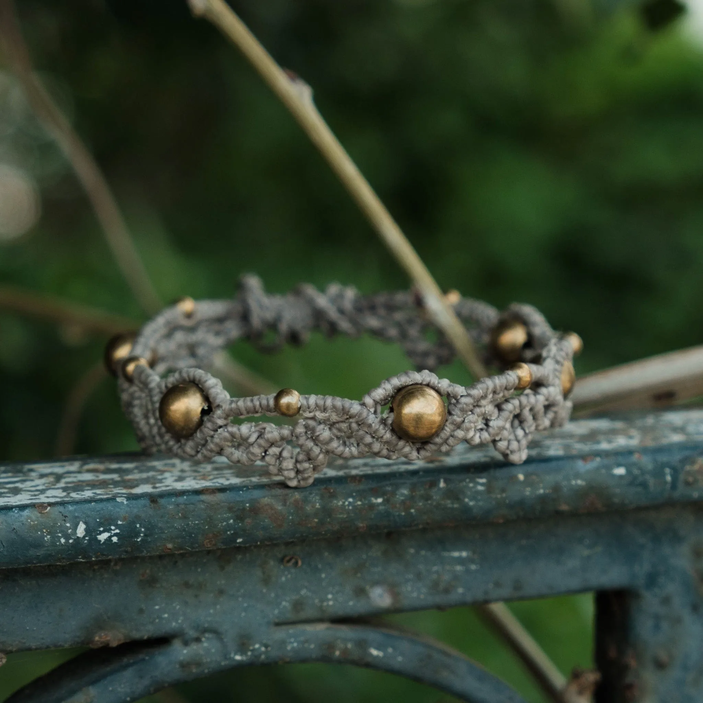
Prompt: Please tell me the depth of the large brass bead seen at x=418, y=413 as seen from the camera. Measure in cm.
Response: approximately 15.6 centimeters

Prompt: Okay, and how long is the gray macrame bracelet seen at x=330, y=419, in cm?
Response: approximately 6.4 centimeters

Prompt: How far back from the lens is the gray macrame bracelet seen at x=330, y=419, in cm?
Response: approximately 15.8 centimeters

